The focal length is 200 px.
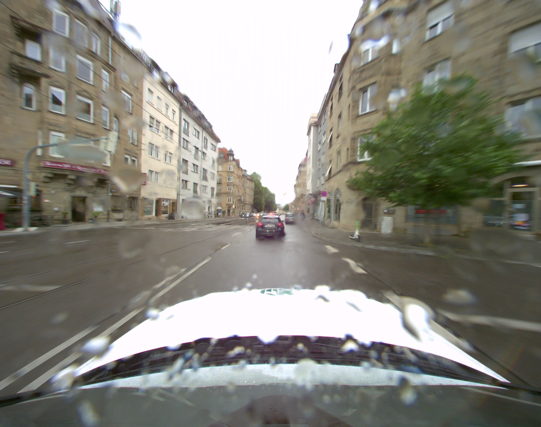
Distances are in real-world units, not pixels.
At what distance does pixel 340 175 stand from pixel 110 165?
870 inches

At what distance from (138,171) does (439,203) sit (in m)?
29.0

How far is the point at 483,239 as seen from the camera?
1025cm

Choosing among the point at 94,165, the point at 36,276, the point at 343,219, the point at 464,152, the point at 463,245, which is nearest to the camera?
the point at 36,276

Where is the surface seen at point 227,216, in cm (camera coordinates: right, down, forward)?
(-1564, 127, 6711)

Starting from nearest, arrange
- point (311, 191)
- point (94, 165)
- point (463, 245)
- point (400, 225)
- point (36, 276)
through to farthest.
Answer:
point (36, 276) < point (463, 245) < point (400, 225) < point (94, 165) < point (311, 191)

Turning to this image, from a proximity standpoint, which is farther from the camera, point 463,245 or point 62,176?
point 62,176

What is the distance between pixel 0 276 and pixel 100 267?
1778 mm

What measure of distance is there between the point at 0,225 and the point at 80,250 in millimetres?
12594

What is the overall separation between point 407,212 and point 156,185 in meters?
29.5

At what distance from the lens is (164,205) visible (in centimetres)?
3059

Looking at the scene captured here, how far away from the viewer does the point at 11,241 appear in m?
9.81

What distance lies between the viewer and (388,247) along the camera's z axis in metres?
8.30

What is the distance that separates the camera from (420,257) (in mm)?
7028

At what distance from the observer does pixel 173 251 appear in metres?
7.96

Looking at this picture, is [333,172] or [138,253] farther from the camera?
[333,172]

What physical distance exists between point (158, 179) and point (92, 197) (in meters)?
10.5

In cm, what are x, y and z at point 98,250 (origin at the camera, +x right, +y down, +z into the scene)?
(-672, 146, 774)

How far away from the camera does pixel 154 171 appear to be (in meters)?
27.8

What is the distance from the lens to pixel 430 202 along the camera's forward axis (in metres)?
7.92

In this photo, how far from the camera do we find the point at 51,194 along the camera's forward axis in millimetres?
16747

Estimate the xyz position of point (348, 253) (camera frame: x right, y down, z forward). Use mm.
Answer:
(2765, 1530, 7552)

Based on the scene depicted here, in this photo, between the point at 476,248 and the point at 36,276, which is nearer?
the point at 36,276
